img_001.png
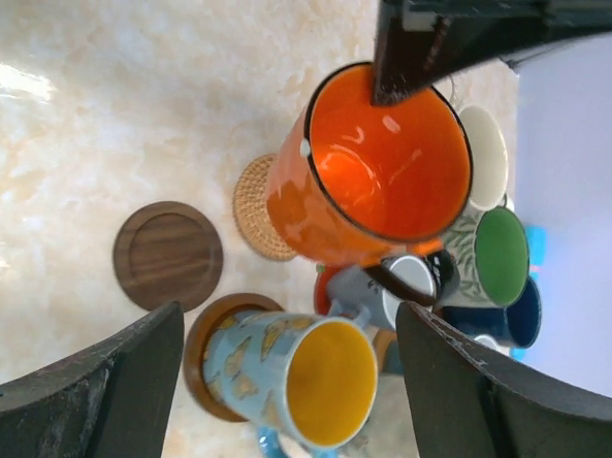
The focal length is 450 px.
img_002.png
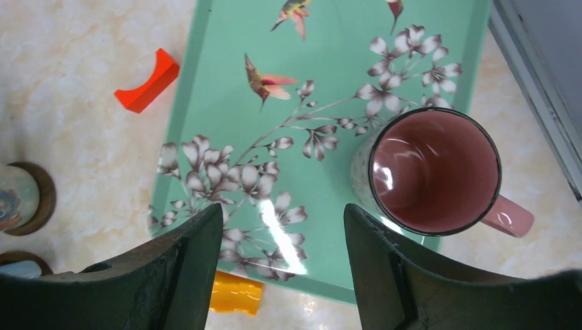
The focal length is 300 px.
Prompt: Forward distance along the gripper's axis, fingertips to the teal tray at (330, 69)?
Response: 21.2 cm.

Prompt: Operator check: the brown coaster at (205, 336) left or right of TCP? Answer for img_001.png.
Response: Left.

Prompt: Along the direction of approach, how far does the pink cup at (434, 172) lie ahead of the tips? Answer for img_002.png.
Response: 9.9 cm.

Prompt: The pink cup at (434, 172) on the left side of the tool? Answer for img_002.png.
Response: No.

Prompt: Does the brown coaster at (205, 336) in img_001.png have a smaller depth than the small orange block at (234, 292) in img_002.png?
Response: No.

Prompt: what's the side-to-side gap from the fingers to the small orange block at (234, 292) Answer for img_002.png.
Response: 5.6 cm to the left.

